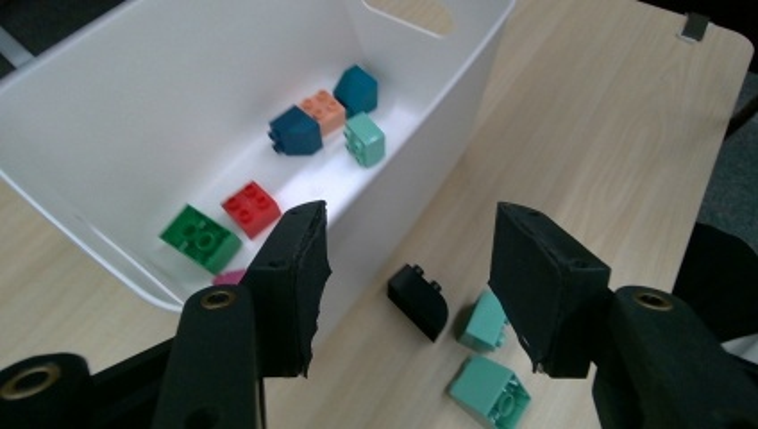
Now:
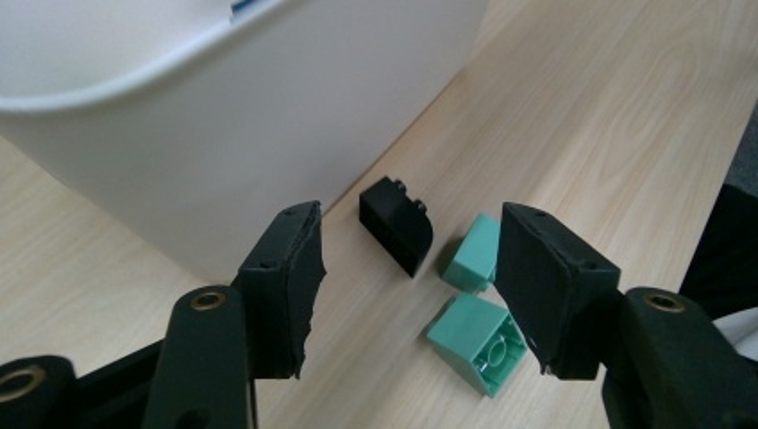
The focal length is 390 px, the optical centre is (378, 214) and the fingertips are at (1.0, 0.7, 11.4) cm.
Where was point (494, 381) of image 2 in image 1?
[506, 427]
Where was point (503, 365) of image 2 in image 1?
[513, 413]
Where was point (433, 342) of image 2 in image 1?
[455, 398]
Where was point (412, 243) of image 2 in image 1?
[431, 319]
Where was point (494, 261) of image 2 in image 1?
[498, 329]
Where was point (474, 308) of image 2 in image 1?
[486, 367]
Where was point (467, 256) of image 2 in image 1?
[477, 329]
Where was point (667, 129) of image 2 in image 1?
[640, 192]
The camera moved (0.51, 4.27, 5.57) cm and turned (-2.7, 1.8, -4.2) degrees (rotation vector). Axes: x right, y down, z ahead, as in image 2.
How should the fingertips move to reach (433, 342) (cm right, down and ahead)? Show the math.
Same point in image 1: (455, 398)
Lens distortion: small
Corrected for the turn = (455, 398) rotated by (2.7, -1.8, 4.2) degrees = (428, 380)
Disparity in y = 380 - 342 = 38 px
Pixels from centre = 380 - 214 = 166 px
Depth = (focal length × move down - pixels from centre × move ahead) / disparity = (390 × 4.27 - 166 × 5.57) / 38 = (1665.3 - 924.62) / 38 = 740.68 / 38 = 19.5 cm
Right of the camera = (x - centre x) × depth / focal length = (433 - 378) × 19.5 / 390 = 2.8 cm
Down from the camera = (y - centre y) × depth / focal length = (342 - 214) × 19.5 / 390 = 6.4 cm
From the fingertips = (right, down, depth) - fingertips = (2.8, 6.4, 19.5) - (1.0, 0.7, 11.4) = (1.8, 5.7, 8.1) cm
If I closed now, would that point be between the fingertips? no
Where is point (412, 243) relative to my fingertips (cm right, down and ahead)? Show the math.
Same point in image 1: (431, 319)
Lens distortion: small
Corrected for the turn = (431, 319) rotated by (2.7, -1.8, 4.2) degrees = (411, 302)
Disparity in y = 302 - 243 = 59 px
Pixels from centre = 302 - 214 = 88 px
Depth = (focal length × move down - pixels from centre × move ahead) / disparity = (390 × 4.27 - 88 × 5.57) / 59 = (1665.3 - 490.16) / 59 = 1175.14 / 59 = 19.9 cm
Right of the camera = (x - centre x) × depth / focal length = (412 - 378) × 19.9 / 390 = 1.7 cm
Down from the camera = (y - centre y) × depth / focal length = (243 - 214) × 19.9 / 390 = 1.5 cm
From the fingertips = (right, down, depth) - fingertips = (1.7, 1.5, 19.9) - (1.0, 0.7, 11.4) = (0.7, 0.8, 8.5) cm
If I closed now, would that point be between the fingertips? no
